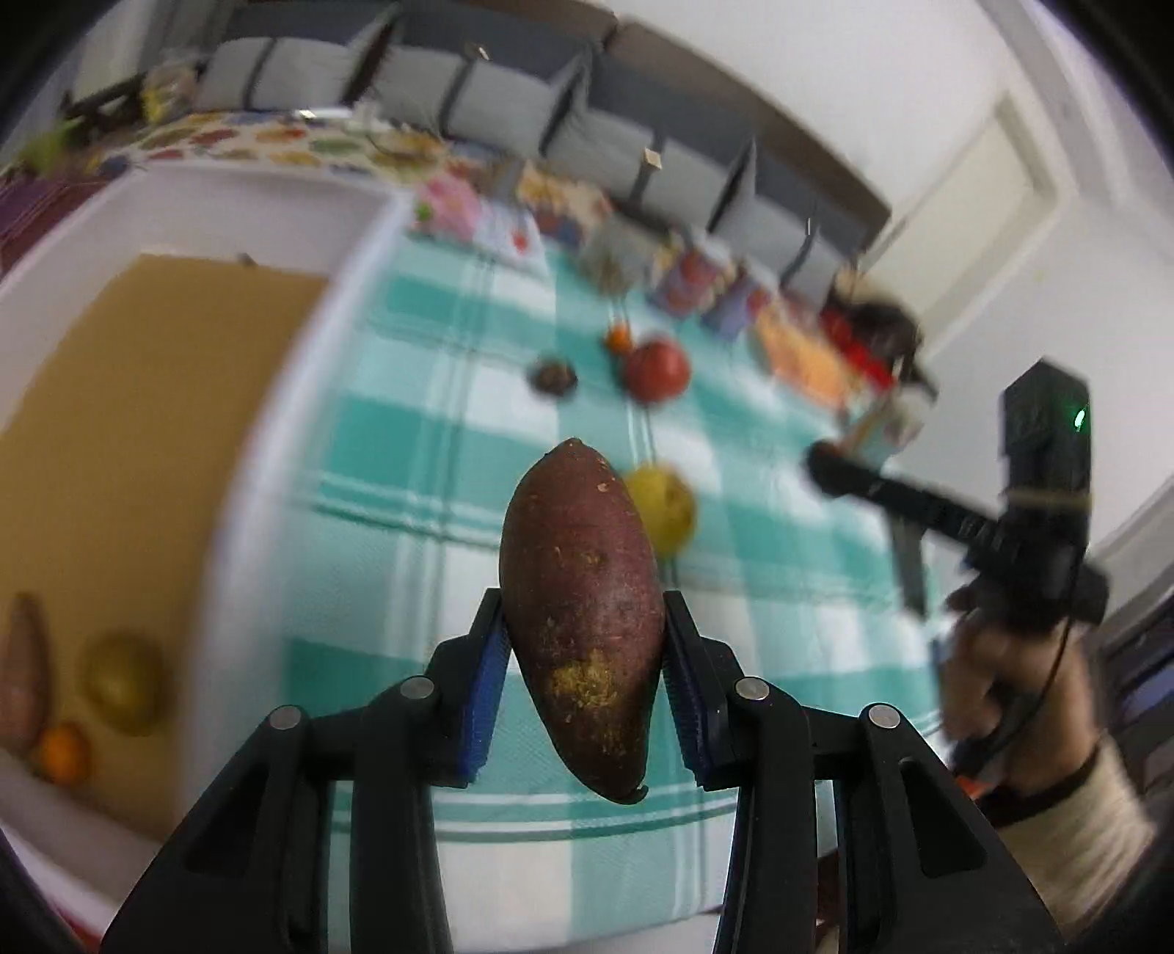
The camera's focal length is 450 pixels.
(1) From where the camera sits, is the sweet potato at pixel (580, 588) farther or closer than the big red fruit at pixel (658, 372)?
Solution: closer
(2) Looking from the sweet potato in the image, is the big red fruit at pixel (658, 372) up or down?
Solution: up
(3) If the gripper fingers can only open to 0.03 meters, is the big red fruit at pixel (658, 372) too wide to fit between them? (yes/no)
Solution: yes
